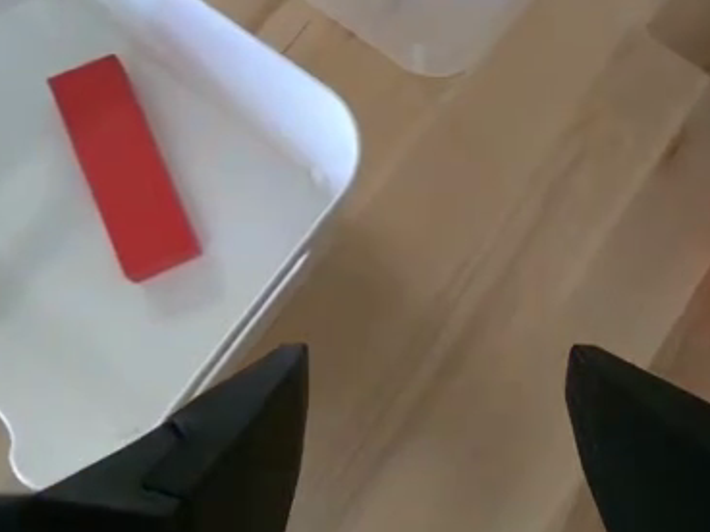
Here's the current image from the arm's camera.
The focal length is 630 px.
real distance the white bin at <261, 99> to the red bar at <122, 166> (inches) ... 2.6
true width of the red bar at <122, 166> (inches) ... 1.2
approx. length of the red bar at <122, 166> (inches) ... 3.6
the white bin at <261, 99> depth value (inches) ... 8.8
